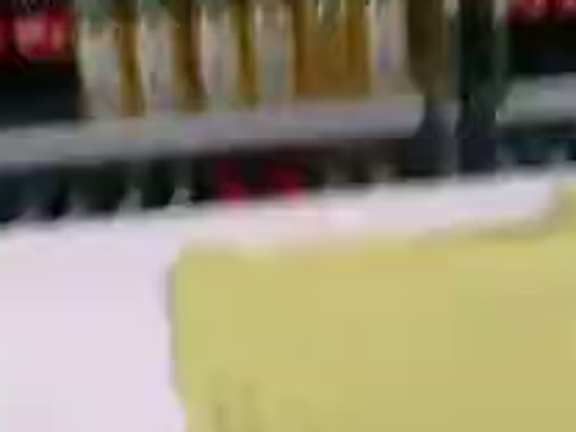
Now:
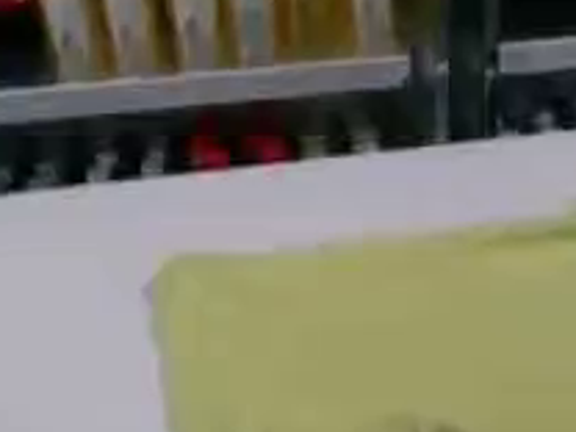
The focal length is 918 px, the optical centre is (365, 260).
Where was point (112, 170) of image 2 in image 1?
[142, 201]
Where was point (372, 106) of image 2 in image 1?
[389, 145]
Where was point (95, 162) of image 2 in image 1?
[126, 194]
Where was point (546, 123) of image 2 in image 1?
[559, 159]
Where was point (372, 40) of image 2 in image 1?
[387, 82]
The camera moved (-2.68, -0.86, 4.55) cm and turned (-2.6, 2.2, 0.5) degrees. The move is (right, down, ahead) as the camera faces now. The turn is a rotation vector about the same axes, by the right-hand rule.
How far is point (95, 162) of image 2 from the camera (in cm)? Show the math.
Same point in image 1: (126, 194)
Lens distortion: small
With the camera's turn undone = (126, 194) rotated by (2.6, -2.2, -0.5) degrees = (86, 153)
Shift in x = 86 - 95 = -9 px, too small to triangulate
Depth: about 126.0 cm
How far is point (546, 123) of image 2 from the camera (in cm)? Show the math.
Same point in image 1: (559, 159)
Lens distortion: small
With the camera's turn undone = (559, 159) rotated by (2.6, -2.2, -0.5) degrees = (522, 116)
Shift in x = 522 - 546 = -24 px
Pixels from centre = 522 - 365 = 157 px
Depth = (focal length * move right - pixels from centre * move ahead) / shift = (918 * (-2.68) - 157 * 4.55) / (-24) = (-2460.24 - 714.35) / (-24) = -3174.59 / (-24) = 132.3 cm
